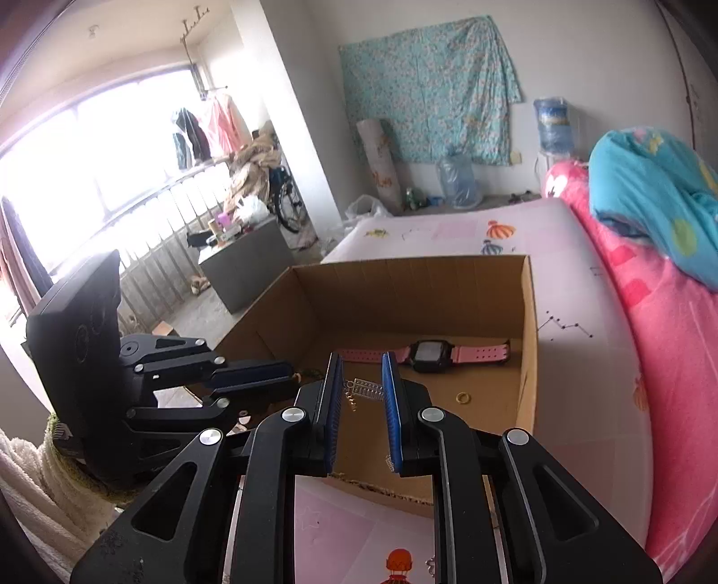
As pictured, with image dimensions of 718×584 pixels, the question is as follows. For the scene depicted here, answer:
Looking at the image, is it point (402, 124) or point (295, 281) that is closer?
point (295, 281)

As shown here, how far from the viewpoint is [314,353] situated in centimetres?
36.6

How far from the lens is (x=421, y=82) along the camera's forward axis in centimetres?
154.7

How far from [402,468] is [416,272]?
243mm

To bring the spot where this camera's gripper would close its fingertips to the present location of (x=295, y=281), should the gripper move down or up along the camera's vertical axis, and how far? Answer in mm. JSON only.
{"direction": "up", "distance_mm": 55}

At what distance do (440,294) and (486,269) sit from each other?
0.062 m

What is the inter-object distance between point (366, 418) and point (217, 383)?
17.1 centimetres

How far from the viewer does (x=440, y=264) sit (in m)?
0.274

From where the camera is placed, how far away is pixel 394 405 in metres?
0.083

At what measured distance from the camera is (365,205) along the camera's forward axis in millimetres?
1941

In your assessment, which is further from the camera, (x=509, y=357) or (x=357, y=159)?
(x=357, y=159)

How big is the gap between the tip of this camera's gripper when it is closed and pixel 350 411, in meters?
0.172

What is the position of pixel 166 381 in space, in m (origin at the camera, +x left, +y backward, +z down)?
(0.121, -0.130, 0.052)

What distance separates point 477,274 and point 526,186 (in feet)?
6.709

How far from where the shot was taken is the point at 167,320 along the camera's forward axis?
6.452 ft

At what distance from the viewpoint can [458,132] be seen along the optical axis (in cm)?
170.2

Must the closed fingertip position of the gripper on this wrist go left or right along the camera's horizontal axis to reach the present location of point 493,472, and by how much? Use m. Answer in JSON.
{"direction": "right", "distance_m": 0.034}

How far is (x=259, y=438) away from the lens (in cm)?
6.5

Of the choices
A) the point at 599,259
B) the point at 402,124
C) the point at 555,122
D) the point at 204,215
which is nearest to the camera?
the point at 599,259

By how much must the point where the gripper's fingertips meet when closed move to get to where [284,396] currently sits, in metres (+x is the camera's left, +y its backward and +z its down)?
(0.046, -0.012, 0.019)

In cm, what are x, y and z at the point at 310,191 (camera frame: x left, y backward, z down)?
(40.8, -189.1, -76.1)

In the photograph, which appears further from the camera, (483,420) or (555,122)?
(555,122)

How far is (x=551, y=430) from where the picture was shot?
18.1 centimetres

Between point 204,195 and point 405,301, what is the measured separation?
268.6 cm

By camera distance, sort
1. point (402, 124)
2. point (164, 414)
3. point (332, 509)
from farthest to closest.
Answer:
point (402, 124) > point (332, 509) > point (164, 414)

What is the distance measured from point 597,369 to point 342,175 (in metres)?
2.007

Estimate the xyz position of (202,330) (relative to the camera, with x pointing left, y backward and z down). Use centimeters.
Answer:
(107.7, -158.5, 23.1)
